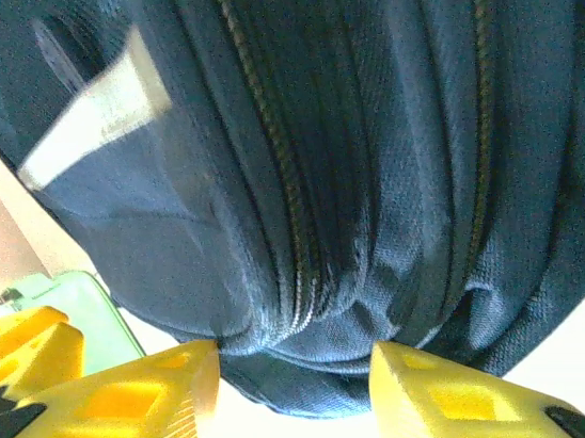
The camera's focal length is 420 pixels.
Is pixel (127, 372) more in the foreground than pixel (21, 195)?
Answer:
Yes
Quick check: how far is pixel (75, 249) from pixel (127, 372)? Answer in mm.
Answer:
486
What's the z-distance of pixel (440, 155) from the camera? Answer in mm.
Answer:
84
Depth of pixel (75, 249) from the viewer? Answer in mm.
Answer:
502
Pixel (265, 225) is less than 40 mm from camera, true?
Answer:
No
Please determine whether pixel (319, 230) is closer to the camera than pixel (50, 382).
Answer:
Yes
